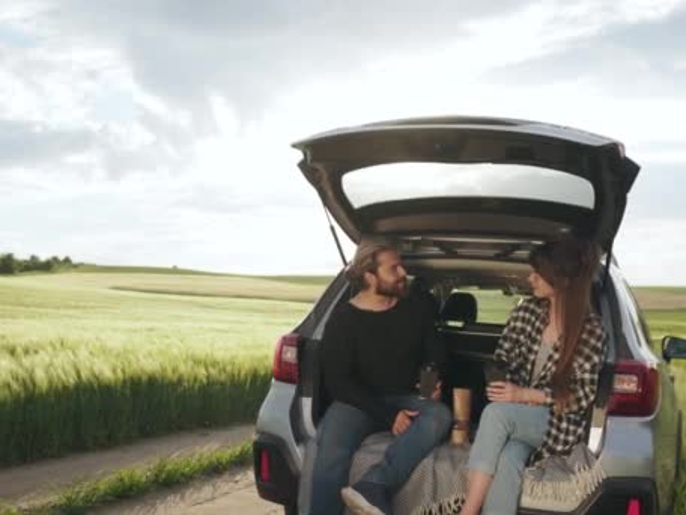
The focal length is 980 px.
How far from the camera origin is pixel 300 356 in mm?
5003

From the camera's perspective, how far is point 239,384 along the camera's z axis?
11983mm

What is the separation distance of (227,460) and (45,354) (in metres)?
2.65

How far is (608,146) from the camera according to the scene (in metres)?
4.13

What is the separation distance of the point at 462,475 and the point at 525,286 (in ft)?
8.08

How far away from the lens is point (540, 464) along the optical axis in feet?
14.2

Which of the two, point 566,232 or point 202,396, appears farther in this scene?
point 202,396

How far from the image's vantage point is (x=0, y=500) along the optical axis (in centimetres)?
701

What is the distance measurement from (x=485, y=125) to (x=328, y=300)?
1.44 meters

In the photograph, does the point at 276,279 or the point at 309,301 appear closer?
the point at 309,301

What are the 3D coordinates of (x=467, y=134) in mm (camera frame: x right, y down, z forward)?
(537, -531, 4272)

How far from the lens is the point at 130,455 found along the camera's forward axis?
9.29 m

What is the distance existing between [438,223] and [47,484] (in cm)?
418

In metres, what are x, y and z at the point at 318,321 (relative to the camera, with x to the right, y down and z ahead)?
(-0.13, 0.33, 5.12)

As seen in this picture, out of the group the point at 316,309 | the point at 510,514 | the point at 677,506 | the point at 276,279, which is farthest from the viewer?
the point at 276,279

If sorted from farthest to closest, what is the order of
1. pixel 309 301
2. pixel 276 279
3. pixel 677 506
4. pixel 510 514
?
pixel 276 279 > pixel 309 301 > pixel 677 506 > pixel 510 514

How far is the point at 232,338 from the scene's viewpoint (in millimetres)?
16015

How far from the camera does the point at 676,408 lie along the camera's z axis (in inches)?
217

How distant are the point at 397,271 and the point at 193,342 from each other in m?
9.38

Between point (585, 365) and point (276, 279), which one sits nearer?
point (585, 365)

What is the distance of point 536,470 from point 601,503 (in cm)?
30

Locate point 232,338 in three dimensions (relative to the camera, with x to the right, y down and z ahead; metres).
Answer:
(-1.81, 1.32, 16.01)

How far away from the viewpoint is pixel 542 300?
4.69m
